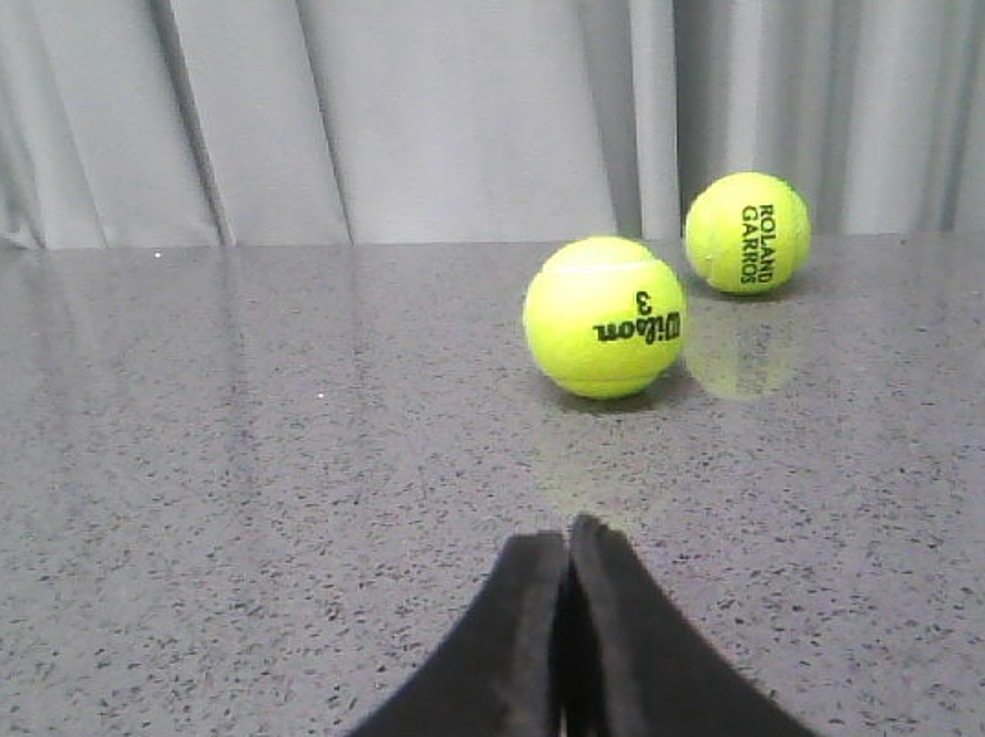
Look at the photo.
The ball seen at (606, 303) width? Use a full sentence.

The ball seen at (606, 303) is roughly 0.065 m across.

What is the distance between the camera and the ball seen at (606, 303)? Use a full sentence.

From the lens, the ball seen at (606, 303) is about 0.347 m away.

